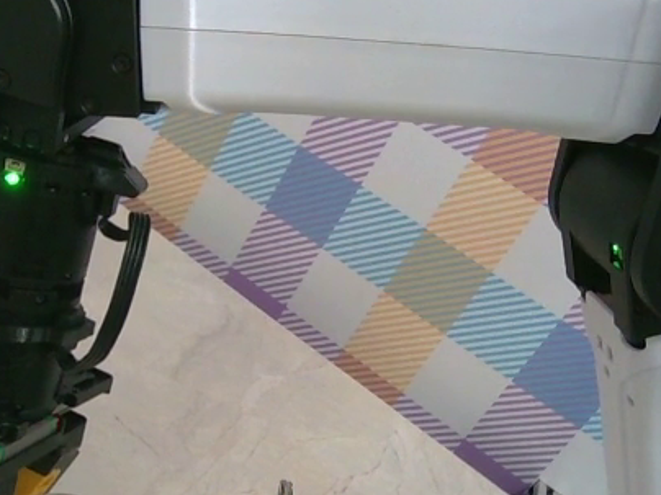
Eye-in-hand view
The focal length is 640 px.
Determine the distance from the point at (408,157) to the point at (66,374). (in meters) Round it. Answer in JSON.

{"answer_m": 0.52}

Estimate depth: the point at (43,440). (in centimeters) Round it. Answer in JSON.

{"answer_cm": 26}

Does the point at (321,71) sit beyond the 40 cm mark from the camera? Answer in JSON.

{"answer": false}

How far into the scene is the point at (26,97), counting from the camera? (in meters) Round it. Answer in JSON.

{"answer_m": 0.20}

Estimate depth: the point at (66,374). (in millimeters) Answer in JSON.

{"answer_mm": 274}

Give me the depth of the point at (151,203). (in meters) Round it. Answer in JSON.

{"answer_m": 0.84}

